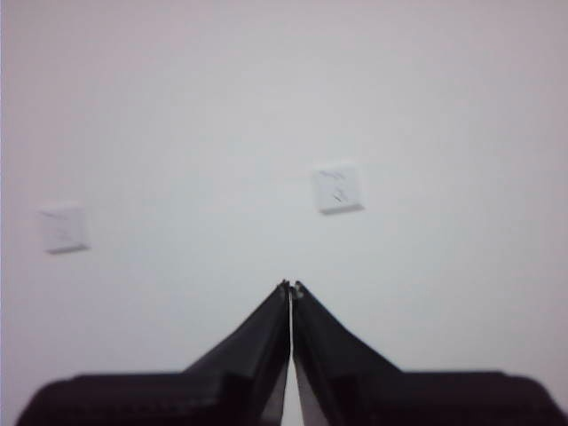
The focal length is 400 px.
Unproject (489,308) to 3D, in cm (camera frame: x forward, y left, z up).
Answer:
(69.1, -33.9, -16.2)

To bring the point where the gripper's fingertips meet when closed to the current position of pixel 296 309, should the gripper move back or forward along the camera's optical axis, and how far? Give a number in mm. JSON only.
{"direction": "back", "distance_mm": 21}

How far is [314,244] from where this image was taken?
2.265 feet

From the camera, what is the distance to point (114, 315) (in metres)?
0.68

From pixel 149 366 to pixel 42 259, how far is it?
0.26 meters

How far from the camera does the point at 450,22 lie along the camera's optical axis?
28.28 inches

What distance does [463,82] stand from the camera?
71.4cm

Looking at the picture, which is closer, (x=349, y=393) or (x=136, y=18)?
(x=349, y=393)

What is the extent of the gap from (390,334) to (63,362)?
547 mm

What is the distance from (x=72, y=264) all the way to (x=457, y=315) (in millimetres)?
656

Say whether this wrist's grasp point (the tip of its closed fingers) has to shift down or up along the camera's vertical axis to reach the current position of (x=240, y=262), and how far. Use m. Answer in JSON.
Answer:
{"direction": "down", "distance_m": 0.056}

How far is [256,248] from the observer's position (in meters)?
0.69

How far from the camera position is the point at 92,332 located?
67.4cm

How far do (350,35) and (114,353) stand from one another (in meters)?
0.68

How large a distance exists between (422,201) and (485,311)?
215mm

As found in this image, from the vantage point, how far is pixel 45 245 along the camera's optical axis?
68.1 centimetres

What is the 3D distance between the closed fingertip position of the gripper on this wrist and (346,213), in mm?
573

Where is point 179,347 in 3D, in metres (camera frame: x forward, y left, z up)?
(0.672, 0.184, -0.223)

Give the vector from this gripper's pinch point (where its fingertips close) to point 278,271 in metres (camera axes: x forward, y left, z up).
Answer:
(0.552, 0.021, -0.071)

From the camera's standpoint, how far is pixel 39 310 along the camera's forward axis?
67.6 cm

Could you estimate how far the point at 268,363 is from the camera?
0.09 meters

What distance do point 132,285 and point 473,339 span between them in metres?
0.58

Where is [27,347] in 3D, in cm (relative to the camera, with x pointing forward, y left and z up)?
(67.2, 43.9, -22.3)
